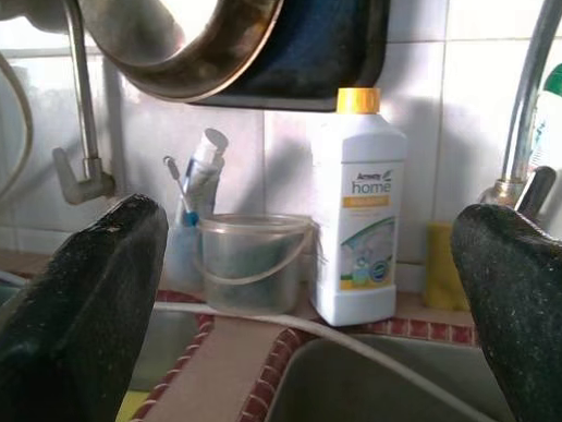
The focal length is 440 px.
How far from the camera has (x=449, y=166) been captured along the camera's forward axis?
0.463 m

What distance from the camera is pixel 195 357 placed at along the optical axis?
1.247 ft

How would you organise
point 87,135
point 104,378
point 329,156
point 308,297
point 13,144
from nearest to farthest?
point 104,378 < point 329,156 < point 308,297 < point 87,135 < point 13,144

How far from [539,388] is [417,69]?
42.7 centimetres

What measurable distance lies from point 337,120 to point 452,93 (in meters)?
0.134

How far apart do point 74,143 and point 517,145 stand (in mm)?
515

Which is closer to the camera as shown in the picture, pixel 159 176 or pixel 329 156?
pixel 329 156

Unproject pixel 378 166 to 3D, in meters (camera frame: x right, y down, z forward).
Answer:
(0.087, -0.040, 0.394)

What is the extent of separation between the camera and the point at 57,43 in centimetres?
54.1

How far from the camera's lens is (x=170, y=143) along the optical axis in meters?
0.532

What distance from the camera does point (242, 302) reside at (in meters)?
0.427

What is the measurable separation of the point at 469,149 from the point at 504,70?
8.3 centimetres

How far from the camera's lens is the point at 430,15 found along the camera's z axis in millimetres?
435

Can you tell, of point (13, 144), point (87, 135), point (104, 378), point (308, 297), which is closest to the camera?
point (104, 378)

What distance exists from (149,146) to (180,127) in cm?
4.9

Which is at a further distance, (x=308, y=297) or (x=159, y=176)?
(x=159, y=176)

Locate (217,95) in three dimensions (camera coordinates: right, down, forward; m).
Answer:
(-0.069, -0.126, 0.472)

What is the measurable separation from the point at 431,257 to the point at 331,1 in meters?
0.271

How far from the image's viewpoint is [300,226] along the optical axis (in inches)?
16.93

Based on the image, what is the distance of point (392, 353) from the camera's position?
43.0cm

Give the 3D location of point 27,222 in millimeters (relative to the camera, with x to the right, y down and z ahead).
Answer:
(-360, 17, 614)

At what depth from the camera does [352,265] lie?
412mm

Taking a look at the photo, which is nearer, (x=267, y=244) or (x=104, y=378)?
(x=104, y=378)
